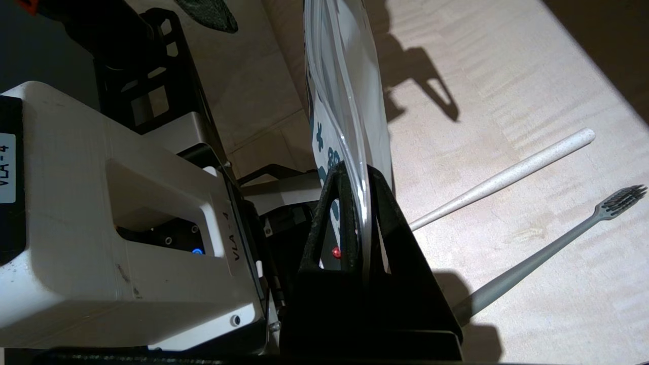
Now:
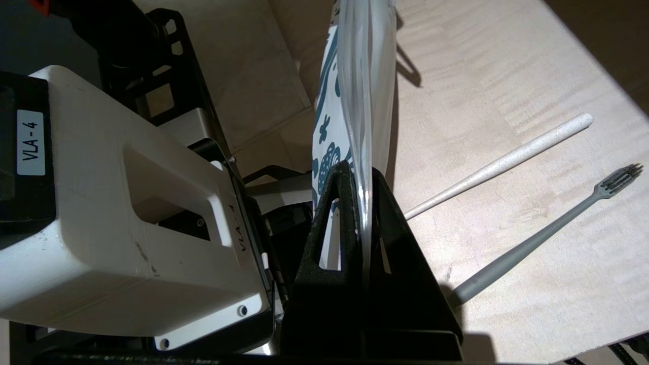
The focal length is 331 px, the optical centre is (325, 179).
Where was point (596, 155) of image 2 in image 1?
[598, 173]
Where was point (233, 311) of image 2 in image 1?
[226, 321]
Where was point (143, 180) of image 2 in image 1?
[131, 192]
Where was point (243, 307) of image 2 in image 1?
[236, 317]
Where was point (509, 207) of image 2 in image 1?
[505, 226]
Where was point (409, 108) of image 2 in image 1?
[404, 119]
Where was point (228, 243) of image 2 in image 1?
[220, 253]
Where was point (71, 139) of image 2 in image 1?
[47, 160]
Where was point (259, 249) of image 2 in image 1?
[254, 257]
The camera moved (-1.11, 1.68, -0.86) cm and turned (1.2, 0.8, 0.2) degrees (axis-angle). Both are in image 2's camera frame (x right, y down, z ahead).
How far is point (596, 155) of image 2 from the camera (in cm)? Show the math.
Match in image 1: (598, 173)
Lens distortion: small
Without the rotation = (598, 173) rotated by (-1.2, -0.8, -0.2) degrees = (590, 179)
Shift in y = 179 − 155 = 24 px
Pixels from centre = 179 − 179 = 0 px
Depth = (focal length × move down − pixels from centre × move ahead) ÷ shift = (331 × 1.68 − 0 × (-0.86)) ÷ 24 = (556.08 − 0) ÷ 24 = 556.08 ÷ 24 = 23.2 cm
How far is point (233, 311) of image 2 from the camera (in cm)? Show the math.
Match in image 1: (226, 321)
Lens distortion: small
Without the rotation = (226, 321) rotated by (-1.2, -0.8, -0.2) degrees = (221, 330)
Shift in y = 330 − 311 = 19 px
Pixels from centre = 330 − 179 = 151 px
Depth = (focal length × move down − pixels from centre × move ahead) ÷ shift = (331 × 1.68 − 151 × (-0.86)) ÷ 19 = (556.08 − (-129.86)) ÷ 19 = 685.94 ÷ 19 = 36.1 cm
